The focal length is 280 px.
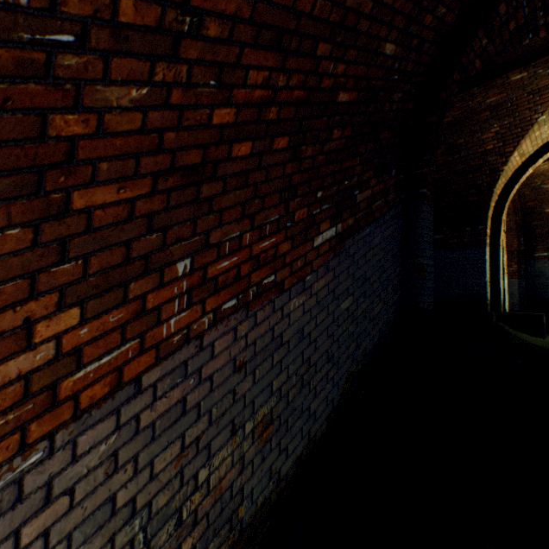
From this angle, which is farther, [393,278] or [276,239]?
[393,278]

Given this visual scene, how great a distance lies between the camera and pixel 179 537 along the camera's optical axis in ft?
4.63

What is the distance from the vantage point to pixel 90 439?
1.15 meters

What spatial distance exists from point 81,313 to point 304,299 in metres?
1.41

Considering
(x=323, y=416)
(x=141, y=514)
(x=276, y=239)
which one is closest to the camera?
(x=141, y=514)

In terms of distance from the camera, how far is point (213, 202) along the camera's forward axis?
1510mm

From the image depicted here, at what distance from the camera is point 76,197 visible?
1.06m

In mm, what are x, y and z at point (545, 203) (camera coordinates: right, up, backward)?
(8931, 2351, -9111)

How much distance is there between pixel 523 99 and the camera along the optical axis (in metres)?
5.15

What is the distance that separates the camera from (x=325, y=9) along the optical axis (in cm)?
160

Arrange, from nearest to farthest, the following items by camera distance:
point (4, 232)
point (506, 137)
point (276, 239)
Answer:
point (4, 232)
point (276, 239)
point (506, 137)

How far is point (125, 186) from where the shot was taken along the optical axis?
1.17 m

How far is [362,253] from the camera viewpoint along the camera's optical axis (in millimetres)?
2716

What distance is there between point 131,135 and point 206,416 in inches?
56.2

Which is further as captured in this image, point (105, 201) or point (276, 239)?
point (276, 239)

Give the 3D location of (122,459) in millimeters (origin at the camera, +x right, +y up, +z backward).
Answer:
(-680, -827, -1236)

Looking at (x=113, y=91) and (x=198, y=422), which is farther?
(x=198, y=422)

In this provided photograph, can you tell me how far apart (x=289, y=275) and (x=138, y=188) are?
112 centimetres

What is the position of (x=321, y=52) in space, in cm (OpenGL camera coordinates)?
(30, 142, -176)

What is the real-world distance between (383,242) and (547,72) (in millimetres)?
4533

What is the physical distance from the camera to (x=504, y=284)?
22.5 feet

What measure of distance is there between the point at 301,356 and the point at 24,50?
2.04 meters

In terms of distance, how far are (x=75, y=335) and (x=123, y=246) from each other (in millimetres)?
403
